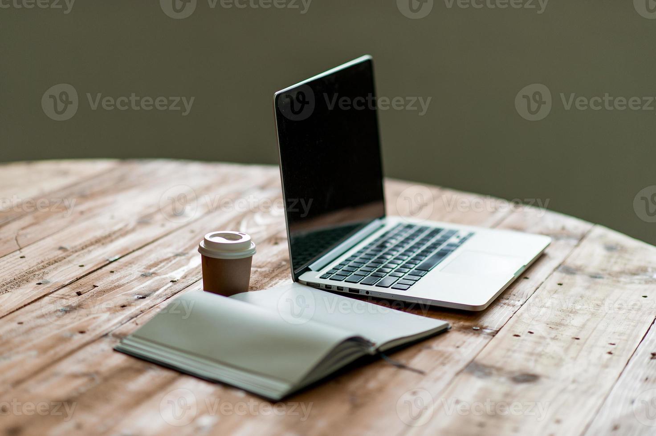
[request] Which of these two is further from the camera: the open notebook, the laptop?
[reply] The laptop
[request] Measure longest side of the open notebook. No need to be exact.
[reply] 29 cm
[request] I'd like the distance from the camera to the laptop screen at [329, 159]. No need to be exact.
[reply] 111 cm
